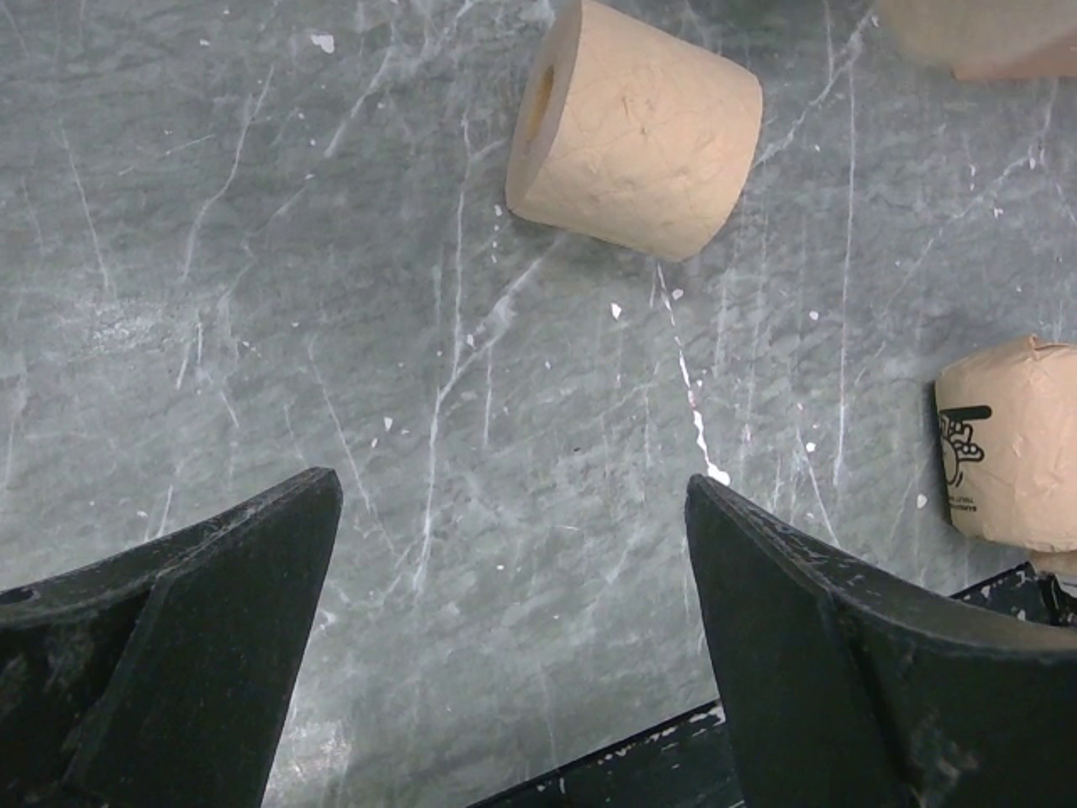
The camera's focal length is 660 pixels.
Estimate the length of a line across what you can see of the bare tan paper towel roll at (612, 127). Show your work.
Physical size ≈ 13.6 cm
Edge pixels: (524, 98), (748, 172)
Size in the image = √((748 − 524)² + (172 − 98)²) = 236 px
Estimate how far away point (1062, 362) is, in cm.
40.9
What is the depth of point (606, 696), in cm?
38.4
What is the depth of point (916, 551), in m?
0.47
